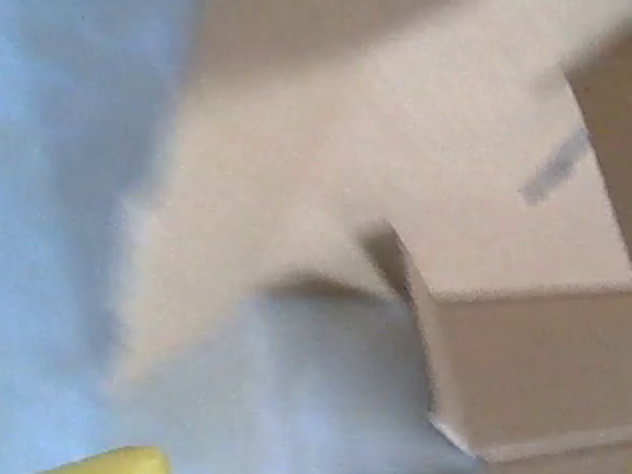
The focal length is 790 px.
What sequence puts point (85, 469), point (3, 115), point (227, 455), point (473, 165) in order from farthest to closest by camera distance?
point (3, 115), point (227, 455), point (473, 165), point (85, 469)

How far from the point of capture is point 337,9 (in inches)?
5.07

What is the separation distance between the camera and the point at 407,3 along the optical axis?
126mm

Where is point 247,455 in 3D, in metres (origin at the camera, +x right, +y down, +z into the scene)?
(-0.016, 0.053, 0.196)

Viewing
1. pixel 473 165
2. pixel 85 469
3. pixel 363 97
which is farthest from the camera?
pixel 473 165

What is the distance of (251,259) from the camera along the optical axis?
19.1cm

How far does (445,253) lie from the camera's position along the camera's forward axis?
21.2cm

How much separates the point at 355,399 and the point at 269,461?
29mm

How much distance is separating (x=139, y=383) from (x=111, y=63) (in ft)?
0.328

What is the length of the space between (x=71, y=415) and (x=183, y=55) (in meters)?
0.117

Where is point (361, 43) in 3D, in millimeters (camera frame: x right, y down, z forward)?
(8, -32, 130)

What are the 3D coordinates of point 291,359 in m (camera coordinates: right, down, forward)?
(-0.006, 0.032, 0.212)

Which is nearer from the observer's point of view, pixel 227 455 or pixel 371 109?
pixel 371 109

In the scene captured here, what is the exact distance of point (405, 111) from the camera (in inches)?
5.95

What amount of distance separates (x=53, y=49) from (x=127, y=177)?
0.157 ft

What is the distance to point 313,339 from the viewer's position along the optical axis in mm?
217

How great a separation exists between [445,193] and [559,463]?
0.092 metres

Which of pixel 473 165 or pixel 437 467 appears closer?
pixel 473 165

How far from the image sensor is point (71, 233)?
0.210 meters

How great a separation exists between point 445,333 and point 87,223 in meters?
0.104

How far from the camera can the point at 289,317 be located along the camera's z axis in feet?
0.713

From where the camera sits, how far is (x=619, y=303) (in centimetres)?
25.6
